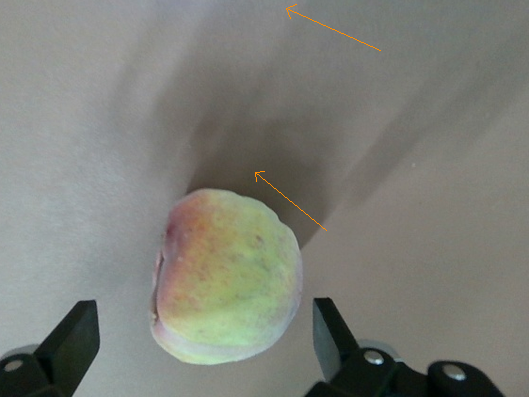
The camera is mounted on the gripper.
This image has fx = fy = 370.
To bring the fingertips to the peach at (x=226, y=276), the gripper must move 0.9 cm right, 2.4 cm up and 2.4 cm back.
